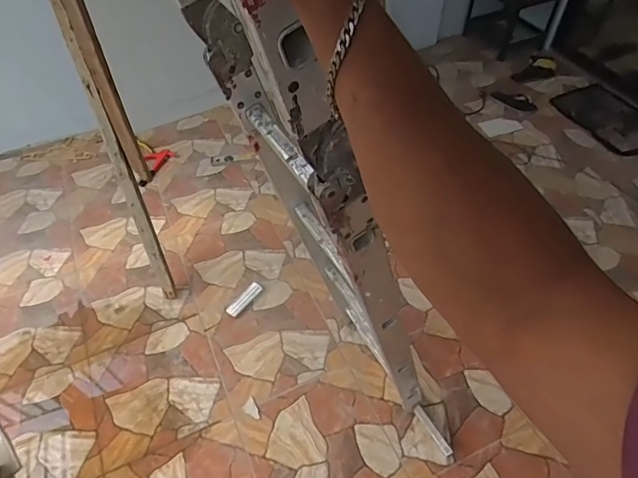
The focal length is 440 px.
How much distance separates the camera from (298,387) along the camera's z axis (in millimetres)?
1441

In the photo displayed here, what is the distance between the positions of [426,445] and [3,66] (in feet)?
7.750

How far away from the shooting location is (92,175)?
200.3 centimetres

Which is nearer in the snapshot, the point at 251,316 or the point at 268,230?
the point at 251,316

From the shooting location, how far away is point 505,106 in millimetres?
2212

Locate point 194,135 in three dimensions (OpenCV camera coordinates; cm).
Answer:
(-64.5, -53.2, 223.7)

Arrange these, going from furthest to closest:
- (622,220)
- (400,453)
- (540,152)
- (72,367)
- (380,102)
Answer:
(540,152) > (622,220) > (72,367) > (400,453) > (380,102)

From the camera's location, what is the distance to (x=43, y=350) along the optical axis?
1.519m

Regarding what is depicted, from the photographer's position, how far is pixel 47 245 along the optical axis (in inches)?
70.38

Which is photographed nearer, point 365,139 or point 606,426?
point 606,426

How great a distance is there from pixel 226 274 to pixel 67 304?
591mm

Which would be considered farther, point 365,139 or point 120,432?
point 120,432

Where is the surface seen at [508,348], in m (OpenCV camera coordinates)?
(0.099, 0.058, 0.234)

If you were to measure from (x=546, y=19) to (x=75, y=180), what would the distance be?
2415 mm

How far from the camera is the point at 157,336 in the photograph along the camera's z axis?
1549 mm

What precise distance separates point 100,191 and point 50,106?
24.10 inches

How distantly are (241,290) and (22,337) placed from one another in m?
0.785

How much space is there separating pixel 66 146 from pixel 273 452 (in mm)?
1732

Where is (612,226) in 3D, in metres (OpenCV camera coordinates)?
(1.167, -0.049, 1.786)

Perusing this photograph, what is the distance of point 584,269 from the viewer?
0.780 ft

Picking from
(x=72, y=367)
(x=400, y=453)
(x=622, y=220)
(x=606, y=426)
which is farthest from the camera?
(x=622, y=220)

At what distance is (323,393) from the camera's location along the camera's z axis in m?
1.426

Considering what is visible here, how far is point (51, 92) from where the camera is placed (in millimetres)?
2123
